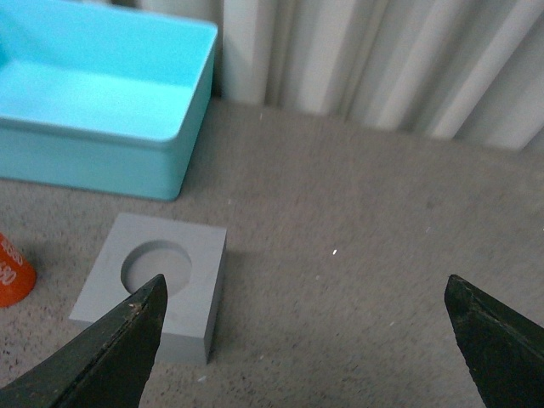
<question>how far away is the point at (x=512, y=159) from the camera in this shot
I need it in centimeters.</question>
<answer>Roughly 52.8 cm from the viewpoint.</answer>
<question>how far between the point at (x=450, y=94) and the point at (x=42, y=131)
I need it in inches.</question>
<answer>roughly 20.4 in</answer>
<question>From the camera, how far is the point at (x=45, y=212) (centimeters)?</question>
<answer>The point at (x=45, y=212) sits about 35.2 cm away.</answer>
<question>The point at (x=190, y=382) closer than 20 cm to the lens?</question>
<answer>No.</answer>
